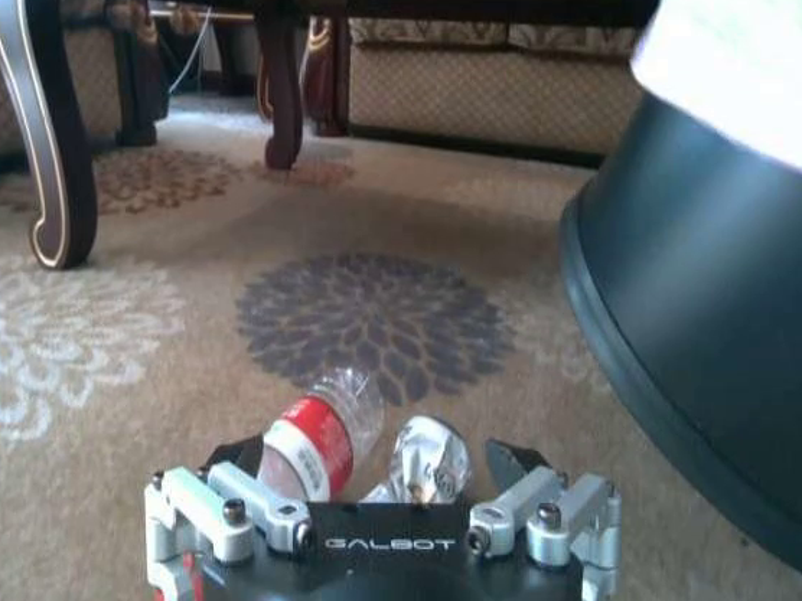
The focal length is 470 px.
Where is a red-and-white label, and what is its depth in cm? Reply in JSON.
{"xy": [310, 437], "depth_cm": 33.1}
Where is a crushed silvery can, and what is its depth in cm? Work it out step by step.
Location: (429, 463)
Edges: (393, 457), (458, 492)
Span in the image = √((458 - 393)² + (492 - 457)²) = 74 px
True span ≈ 5.2 cm
Distance = focal length · true span / span in the image = 470 · 5.2 / 74 = 33.0 cm
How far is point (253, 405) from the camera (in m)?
0.466
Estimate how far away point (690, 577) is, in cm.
33.0
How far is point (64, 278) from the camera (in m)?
0.677
